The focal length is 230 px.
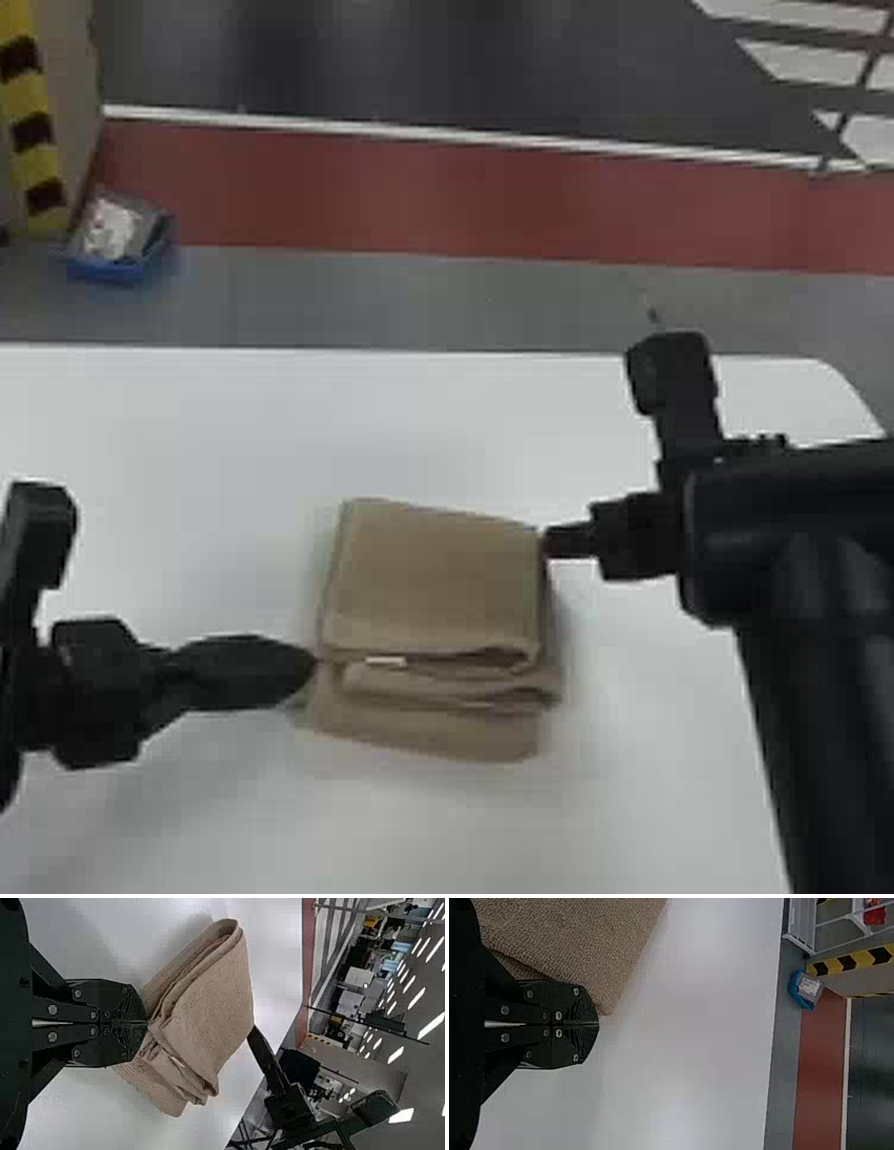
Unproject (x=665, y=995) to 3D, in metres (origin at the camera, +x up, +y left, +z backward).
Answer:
(0.034, 0.011, -0.276)

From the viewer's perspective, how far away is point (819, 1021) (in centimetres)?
215.3

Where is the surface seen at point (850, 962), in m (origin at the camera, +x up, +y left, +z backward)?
(0.469, -1.362, -1.751)

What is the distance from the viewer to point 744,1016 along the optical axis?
1.147 feet

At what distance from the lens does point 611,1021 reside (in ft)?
0.786

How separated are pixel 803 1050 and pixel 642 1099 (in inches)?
81.93

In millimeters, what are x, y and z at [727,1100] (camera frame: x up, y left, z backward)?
(-111, -75, -323)

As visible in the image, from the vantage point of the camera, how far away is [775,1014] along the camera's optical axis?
178.7 cm

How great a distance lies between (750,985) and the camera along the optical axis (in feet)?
1.184

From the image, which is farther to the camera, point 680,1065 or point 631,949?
point 680,1065

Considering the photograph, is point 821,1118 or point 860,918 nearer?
point 860,918

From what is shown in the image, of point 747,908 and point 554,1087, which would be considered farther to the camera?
point 747,908

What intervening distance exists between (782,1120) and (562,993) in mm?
2007

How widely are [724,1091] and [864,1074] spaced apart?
10.550 ft

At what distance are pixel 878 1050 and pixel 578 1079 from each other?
3.879 metres

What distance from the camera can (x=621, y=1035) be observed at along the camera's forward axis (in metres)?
0.245

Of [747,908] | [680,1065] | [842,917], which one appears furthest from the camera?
[842,917]

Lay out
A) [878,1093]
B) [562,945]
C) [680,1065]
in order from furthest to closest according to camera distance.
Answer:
[878,1093], [680,1065], [562,945]

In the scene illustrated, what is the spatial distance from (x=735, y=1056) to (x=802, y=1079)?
1950mm

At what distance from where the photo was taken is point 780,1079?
177.8 cm

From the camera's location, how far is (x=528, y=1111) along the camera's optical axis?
0.643 ft

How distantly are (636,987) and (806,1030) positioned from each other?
7.042 ft

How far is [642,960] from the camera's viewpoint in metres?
0.262
